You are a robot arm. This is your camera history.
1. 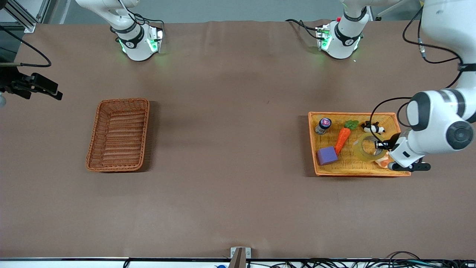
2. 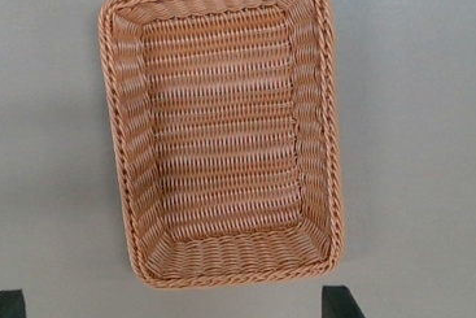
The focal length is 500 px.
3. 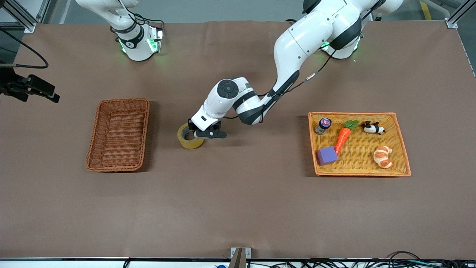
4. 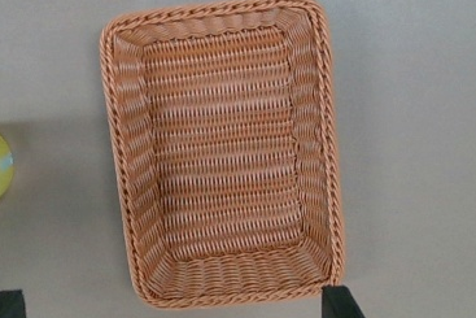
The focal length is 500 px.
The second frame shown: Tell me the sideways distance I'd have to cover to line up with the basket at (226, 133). Right 3.6 cm.
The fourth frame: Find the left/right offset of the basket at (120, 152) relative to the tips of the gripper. Left 8.3 cm.
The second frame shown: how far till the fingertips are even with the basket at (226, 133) 43.8 cm.
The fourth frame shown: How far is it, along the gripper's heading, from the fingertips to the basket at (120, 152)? 39.1 cm.
